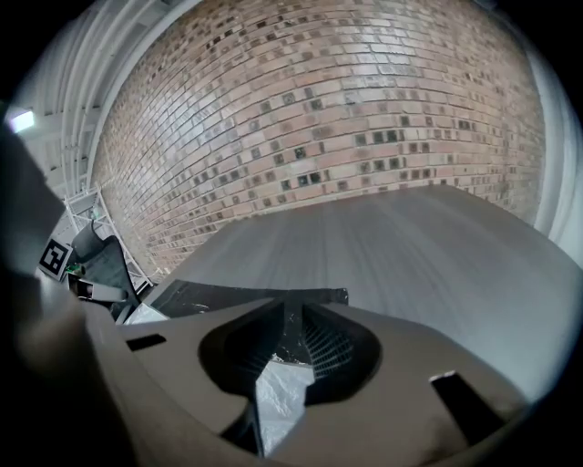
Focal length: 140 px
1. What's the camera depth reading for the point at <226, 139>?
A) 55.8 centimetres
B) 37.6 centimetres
A
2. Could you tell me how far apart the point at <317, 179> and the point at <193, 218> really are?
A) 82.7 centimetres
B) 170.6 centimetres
A
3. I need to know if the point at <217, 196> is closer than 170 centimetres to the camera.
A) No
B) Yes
B
